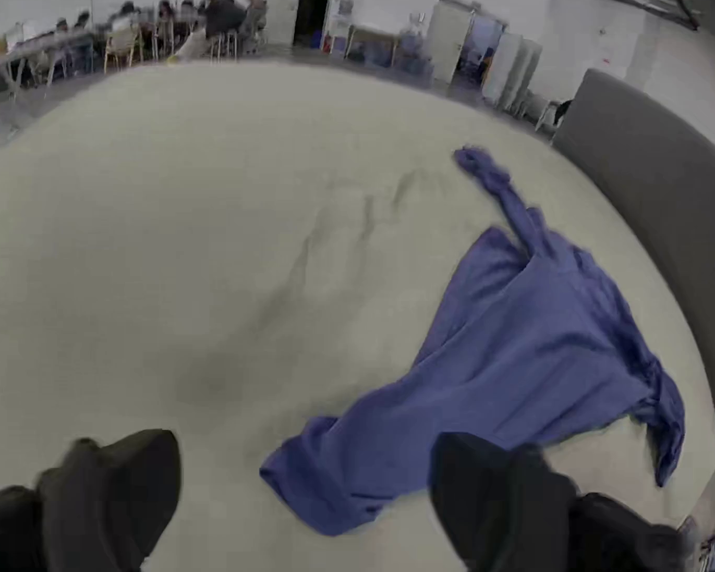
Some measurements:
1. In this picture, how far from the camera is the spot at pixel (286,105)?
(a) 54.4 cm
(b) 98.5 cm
a
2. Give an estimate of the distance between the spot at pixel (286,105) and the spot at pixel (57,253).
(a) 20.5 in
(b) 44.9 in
a
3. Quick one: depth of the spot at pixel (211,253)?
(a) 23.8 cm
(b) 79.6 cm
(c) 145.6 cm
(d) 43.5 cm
a
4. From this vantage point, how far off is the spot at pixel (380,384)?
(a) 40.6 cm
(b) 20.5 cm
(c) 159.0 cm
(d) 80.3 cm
b
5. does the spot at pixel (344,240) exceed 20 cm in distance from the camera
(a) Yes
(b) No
a
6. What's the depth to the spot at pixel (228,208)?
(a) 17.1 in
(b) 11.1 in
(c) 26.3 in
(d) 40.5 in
b
